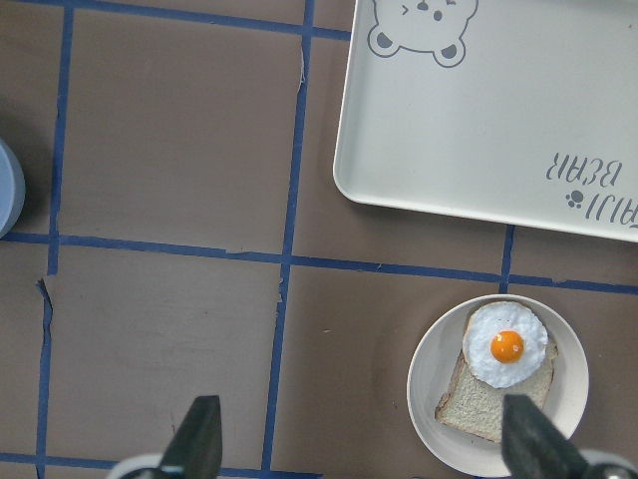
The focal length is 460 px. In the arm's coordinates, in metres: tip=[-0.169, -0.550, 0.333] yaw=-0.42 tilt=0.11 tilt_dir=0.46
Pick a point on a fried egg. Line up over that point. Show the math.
Fried egg: at (505, 336)
Going straight down, the gripper lands at: (313, 287)
Gap right in the image ≈ 0.197 m
Gap up in the image ≈ -0.053 m
Image right, in the arm's axes = (cos(yaw), sin(yaw)) = (cos(-0.42), sin(-0.42)) = (0.913, -0.408)
Image up, in the arm's axes = (-sin(yaw), cos(yaw)) = (0.408, 0.913)
Move = gap right × image right + gap up × image up = 0.197 × (0.913, -0.408) + (-0.053) × (0.408, 0.913) = (0.158, -0.129) m
New position = tip + move = (-0.169, -0.550) + (0.158, -0.129) = (-0.011, -0.679) m
Length of the move = √(0.158² + (-0.129)²) = 0.204 m
Already lined up (within 0.02 m)? 0.204 ≥ 0.02, so no
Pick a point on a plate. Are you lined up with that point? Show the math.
Plate: at (475, 456)
Going straight down, the gripper lands at: (313, 287)
Gap right in the image ≈ 0.173 m
Gap up in the image ≈ -0.191 m
Image right, in the arm's axes = (cos(yaw), sin(yaw)) = (cos(-0.42), sin(-0.42)) = (0.913, -0.408)
Image up, in the arm's axes = (-sin(yaw), cos(yaw)) = (0.408, 0.913)
Move = gap right × image right + gap up × image up = 0.173 × (0.913, -0.408) + (-0.191) × (0.408, 0.913) = (0.080, -0.245) m
New position = tip + move = (-0.169, -0.550) + (0.080, -0.245) = (-0.089, -0.795) m
Length of the move = √(0.080² + (-0.245)²) = 0.258 m
Lined up (within 0.02 m)? 0.258 ≥ 0.02, so no
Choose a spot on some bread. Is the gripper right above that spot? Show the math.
Bread: at (471, 408)
Going straight down, the gripper lands at: (313, 287)
Gap right in the image ≈ 0.165 m
Gap up in the image ≈ -0.133 m
Image right, in the arm's axes = (cos(yaw), sin(yaw)) = (cos(-0.42), sin(-0.42)) = (0.913, -0.408)
Image up, in the arm's axes = (-sin(yaw), cos(yaw)) = (0.408, 0.913)
Move = gap right × image right + gap up × image up = 0.165 × (0.913, -0.408) + (-0.133) × (0.408, 0.913) = (0.096, -0.189) m
New position = tip + move = (-0.169, -0.550) + (0.096, -0.189) = (-0.073, -0.739) m
Length of the move = √(0.096² + (-0.189)²) = 0.212 m
Lined up (within 0.02 m)? 0.212 ≥ 0.02, so no
